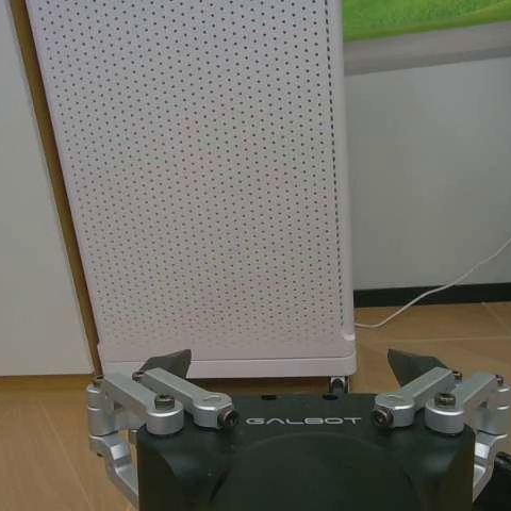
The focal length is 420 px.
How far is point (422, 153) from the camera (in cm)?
117.9
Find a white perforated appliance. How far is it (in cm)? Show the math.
Location: (197, 109)
Endpoints: (68, 192), (346, 180)
Apparent span = sqrt((346 - 68)^2 + (192 - 180)^2) = 278 px
True span ≈ 53.6 cm
Depth = focal length * true span / apparent span = 420 * 53.6 / 278 = 81.0 cm
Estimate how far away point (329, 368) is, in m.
0.85
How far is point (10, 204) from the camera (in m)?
0.82
